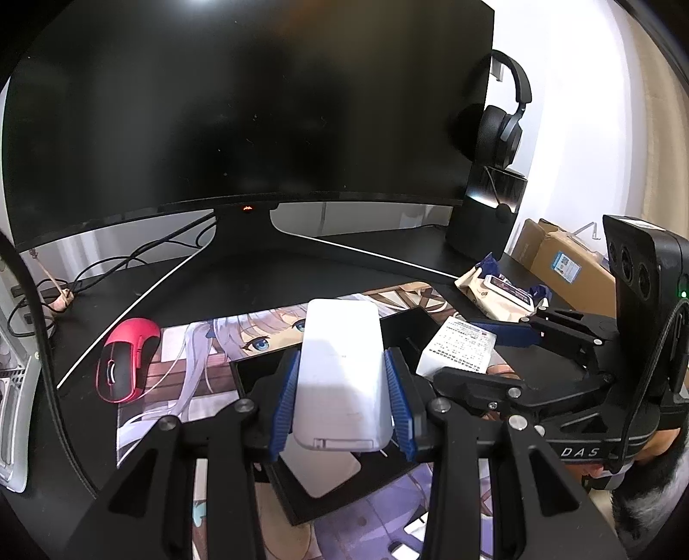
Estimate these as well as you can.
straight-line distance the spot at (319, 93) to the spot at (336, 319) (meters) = 0.209
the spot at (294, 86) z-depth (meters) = 0.187
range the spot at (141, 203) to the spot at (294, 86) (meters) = 0.177
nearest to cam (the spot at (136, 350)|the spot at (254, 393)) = spot at (254, 393)
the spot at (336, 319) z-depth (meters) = 0.135
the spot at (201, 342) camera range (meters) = 0.262
